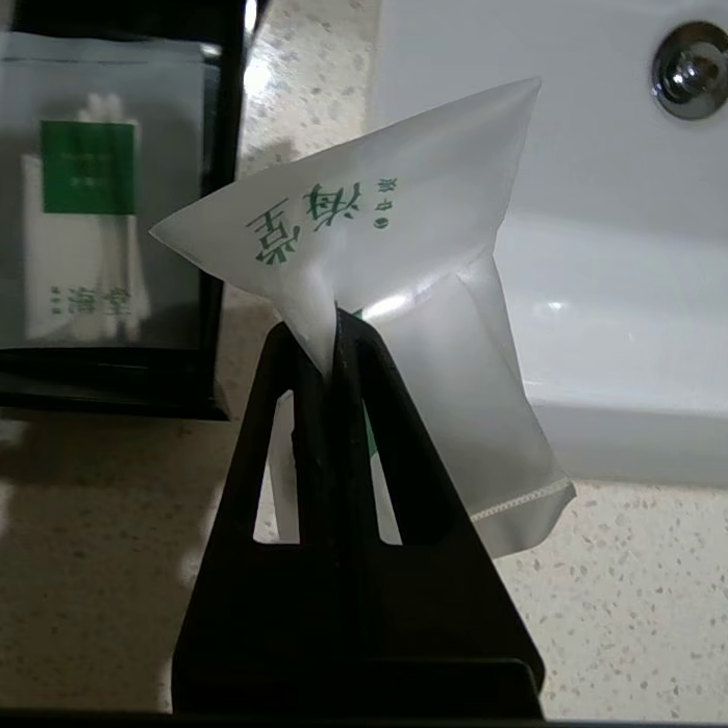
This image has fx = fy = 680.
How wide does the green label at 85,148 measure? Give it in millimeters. 29 mm
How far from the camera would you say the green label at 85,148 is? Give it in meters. 0.221 m
